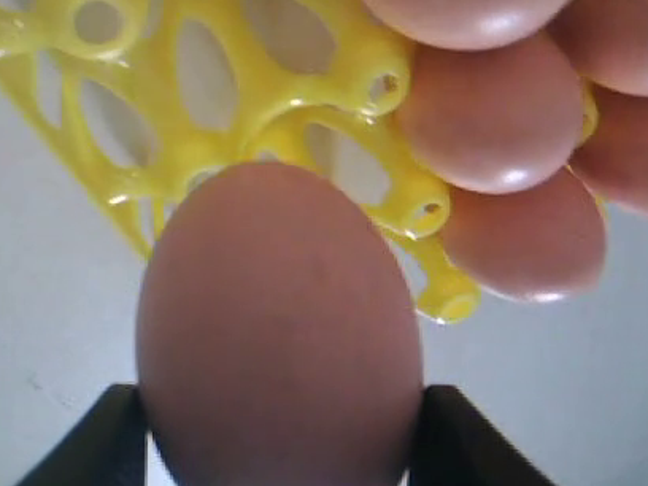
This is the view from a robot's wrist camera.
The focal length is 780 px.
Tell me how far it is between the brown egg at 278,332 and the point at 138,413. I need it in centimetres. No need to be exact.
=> 3
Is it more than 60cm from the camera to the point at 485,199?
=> No
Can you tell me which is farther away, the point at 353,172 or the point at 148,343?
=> point at 353,172
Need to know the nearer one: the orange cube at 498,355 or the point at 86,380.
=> Not in view
